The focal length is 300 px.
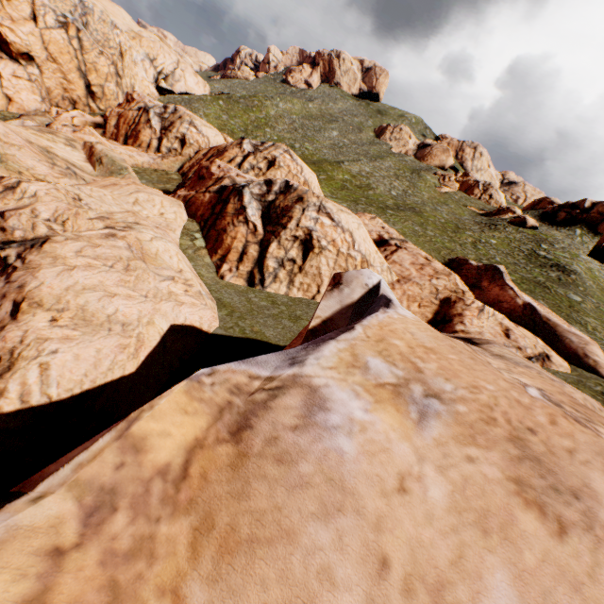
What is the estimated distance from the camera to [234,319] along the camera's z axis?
1555 cm

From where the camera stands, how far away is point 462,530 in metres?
3.19

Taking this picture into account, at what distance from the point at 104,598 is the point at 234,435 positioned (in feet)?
5.19

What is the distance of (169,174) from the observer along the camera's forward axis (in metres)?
34.4

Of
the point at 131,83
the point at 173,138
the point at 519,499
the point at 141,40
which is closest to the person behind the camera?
the point at 519,499

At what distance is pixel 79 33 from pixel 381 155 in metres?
59.0

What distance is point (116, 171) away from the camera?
2767cm

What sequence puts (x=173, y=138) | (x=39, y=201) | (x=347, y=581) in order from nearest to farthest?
(x=347, y=581) → (x=39, y=201) → (x=173, y=138)

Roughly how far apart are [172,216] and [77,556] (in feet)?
67.5

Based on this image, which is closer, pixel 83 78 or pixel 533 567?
pixel 533 567

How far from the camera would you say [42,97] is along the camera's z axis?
42.7 metres

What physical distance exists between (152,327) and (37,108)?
169ft

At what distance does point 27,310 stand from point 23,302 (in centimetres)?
56

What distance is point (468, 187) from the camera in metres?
68.2

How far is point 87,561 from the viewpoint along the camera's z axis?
2082 millimetres

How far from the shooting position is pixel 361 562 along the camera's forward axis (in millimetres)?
2762

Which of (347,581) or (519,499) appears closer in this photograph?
(347,581)

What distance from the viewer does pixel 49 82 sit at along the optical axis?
145 feet

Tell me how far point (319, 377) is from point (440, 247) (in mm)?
36989

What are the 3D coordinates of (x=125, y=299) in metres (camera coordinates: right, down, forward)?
(-6.93, -0.09, 11.82)

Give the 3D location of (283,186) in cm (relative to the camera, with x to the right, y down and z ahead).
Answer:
(-134, -845, 2206)

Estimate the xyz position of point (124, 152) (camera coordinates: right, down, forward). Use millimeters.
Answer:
(-19255, -16191, 32688)
